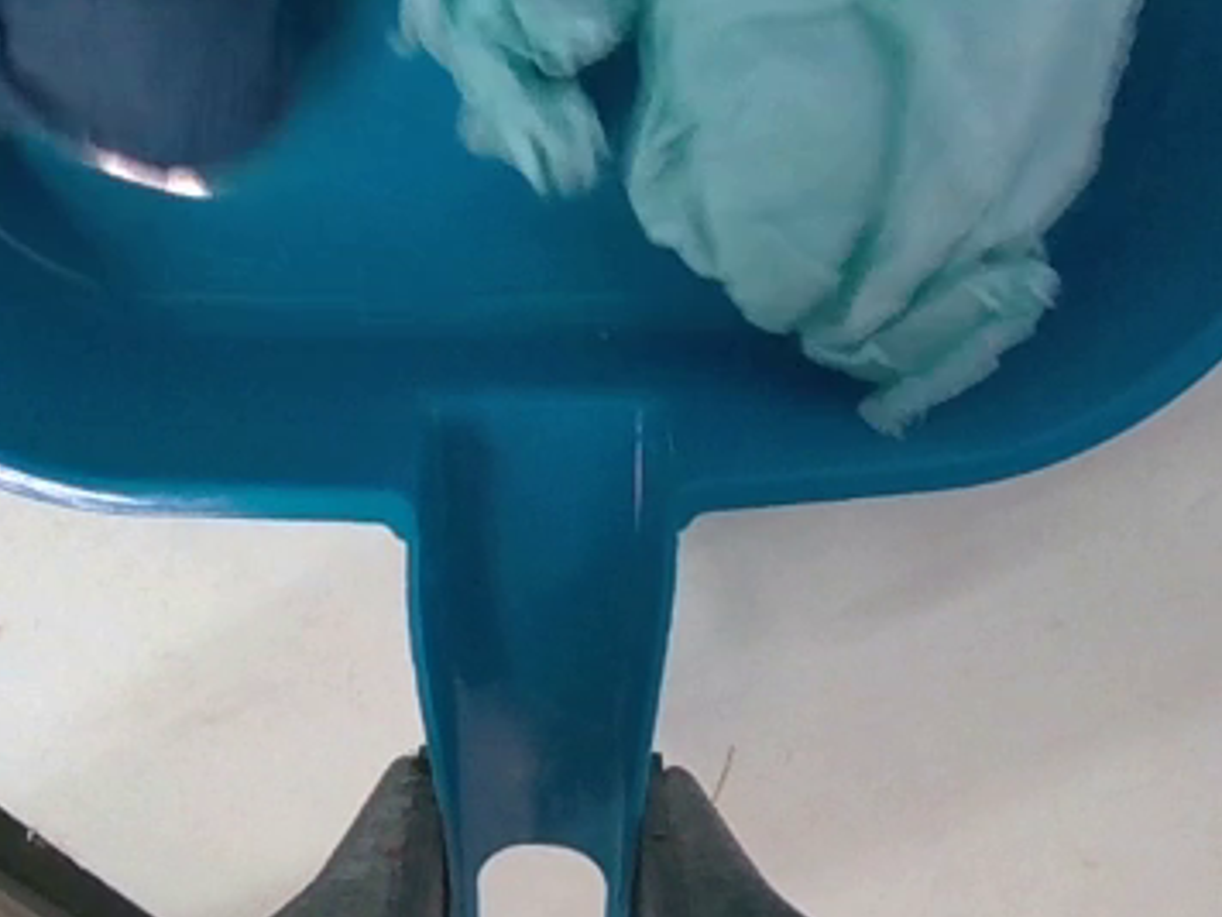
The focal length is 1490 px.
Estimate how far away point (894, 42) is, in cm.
10.4
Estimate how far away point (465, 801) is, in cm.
13.2
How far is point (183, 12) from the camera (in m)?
0.114
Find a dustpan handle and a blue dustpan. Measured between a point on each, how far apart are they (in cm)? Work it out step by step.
Dustpan handle: at (544, 496), depth ≈ 12.0 cm
Blue dustpan: at (372, 341), depth ≈ 12.9 cm
Offset across the image ≈ 2.1 cm
Depth offset = 12.9 − 12.0 = 0.9 cm
Straight-line distance = √(offset across the image² + depth offset²) = √(2.1² + 0.9²) = 2.3 cm
